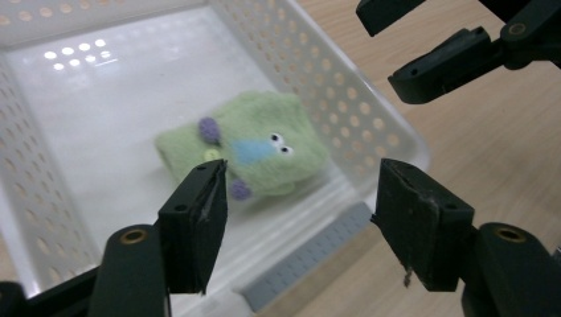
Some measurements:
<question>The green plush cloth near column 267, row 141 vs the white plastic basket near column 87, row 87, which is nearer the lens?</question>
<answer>The green plush cloth is the nearer one.</answer>
